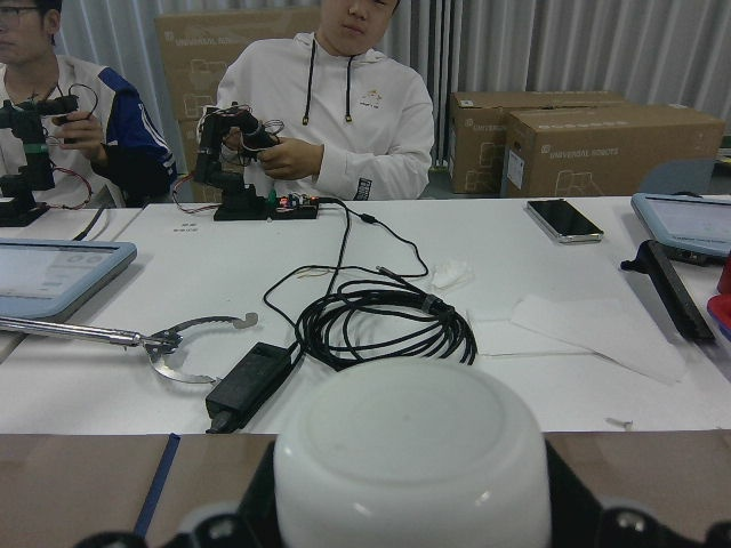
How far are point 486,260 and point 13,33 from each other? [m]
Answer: 1.203 meters
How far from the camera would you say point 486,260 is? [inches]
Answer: 33.7 inches
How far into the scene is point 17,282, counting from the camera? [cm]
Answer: 77.3 centimeters
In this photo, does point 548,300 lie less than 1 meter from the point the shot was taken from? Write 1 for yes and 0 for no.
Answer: 1
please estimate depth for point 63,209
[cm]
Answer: 108.4 centimeters
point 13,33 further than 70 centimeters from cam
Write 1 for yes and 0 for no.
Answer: 1
